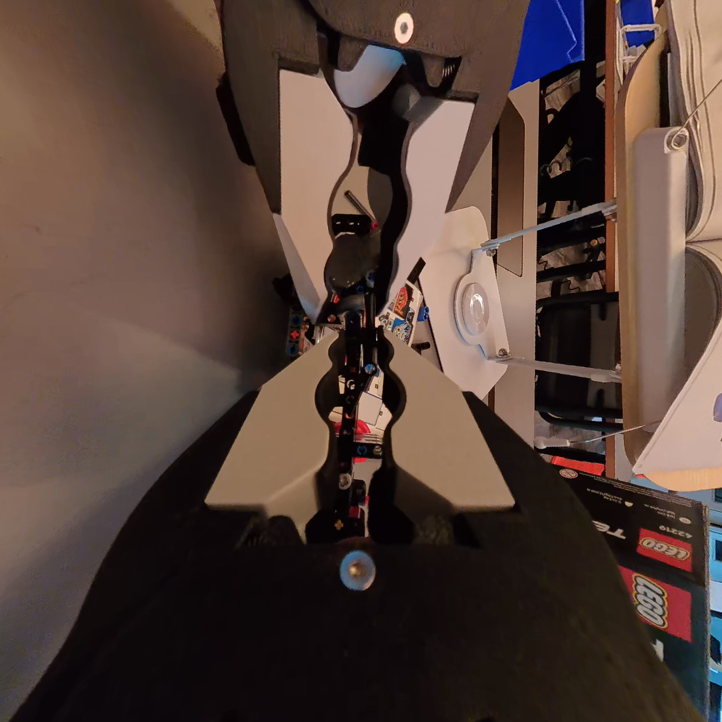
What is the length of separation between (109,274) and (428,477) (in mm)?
167

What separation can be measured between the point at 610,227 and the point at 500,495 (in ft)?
5.728

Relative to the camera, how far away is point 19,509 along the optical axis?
0.124 metres

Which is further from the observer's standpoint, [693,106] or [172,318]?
[693,106]

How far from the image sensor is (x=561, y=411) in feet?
3.844

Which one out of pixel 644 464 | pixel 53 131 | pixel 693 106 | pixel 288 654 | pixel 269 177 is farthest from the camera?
pixel 644 464

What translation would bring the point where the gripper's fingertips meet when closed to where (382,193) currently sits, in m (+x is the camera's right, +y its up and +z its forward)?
(0.010, 0.071, 0.004)

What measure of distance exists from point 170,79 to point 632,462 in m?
0.405

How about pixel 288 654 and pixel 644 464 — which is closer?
pixel 288 654

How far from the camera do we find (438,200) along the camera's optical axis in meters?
0.132

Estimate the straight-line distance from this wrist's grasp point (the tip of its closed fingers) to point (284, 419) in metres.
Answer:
0.079

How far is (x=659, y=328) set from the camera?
0.213m

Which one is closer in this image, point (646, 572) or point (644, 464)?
point (646, 572)

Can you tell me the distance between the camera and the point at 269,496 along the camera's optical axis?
0.064 m

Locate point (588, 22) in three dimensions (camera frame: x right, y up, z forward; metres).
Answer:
(1.152, 1.714, 1.533)

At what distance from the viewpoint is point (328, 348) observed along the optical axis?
0.115 meters

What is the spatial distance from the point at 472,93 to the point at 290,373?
0.119m

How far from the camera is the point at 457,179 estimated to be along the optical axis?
128mm

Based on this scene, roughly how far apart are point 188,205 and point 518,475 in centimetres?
19.7

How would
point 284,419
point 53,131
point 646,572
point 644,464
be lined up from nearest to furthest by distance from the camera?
point 284,419, point 53,131, point 646,572, point 644,464

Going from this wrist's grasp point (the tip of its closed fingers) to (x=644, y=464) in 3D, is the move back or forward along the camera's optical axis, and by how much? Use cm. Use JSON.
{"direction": "forward", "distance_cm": 8.2}

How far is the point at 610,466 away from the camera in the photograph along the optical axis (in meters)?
1.280

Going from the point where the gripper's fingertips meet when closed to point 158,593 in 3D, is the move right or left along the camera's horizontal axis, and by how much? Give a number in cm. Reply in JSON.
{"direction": "left", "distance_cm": 3.3}

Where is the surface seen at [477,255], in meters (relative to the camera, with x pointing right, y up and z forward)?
(0.142, 0.128, 0.369)

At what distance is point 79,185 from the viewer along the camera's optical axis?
136 millimetres

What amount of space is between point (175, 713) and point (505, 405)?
0.474m

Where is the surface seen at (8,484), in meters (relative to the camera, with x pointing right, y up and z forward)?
(-0.142, -0.050, 0.122)
